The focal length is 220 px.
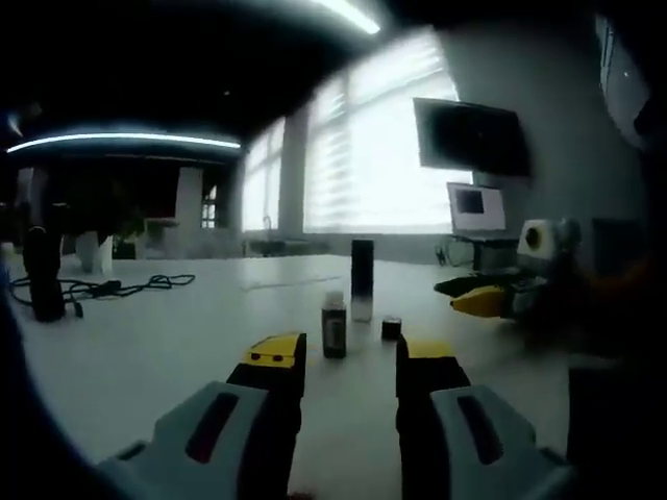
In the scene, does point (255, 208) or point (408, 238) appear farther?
point (255, 208)

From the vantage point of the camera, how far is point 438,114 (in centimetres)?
82.8

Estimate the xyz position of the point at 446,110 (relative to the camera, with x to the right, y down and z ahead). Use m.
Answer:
(0.495, -0.610, 0.819)

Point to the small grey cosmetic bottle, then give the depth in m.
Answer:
[334, 330], 0.206 m

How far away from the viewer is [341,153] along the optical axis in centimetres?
196.8

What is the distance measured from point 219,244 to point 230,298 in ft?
3.256

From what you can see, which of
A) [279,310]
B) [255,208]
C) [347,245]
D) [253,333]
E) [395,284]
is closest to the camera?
[253,333]

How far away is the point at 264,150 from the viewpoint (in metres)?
3.336

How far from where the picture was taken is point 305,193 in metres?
2.372

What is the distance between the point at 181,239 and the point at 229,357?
48.20 inches

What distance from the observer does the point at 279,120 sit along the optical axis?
2.978 metres

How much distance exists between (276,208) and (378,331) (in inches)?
111.66

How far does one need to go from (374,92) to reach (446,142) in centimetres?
122.0

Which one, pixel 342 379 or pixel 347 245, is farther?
pixel 347 245

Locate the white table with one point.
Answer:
(156,354)

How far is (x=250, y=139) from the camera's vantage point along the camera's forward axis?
379.8cm

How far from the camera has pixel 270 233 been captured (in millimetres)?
3028

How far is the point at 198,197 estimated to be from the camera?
4298 millimetres

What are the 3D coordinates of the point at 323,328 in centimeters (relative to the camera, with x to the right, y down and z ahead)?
(-1.7, 8.8, 21.0)
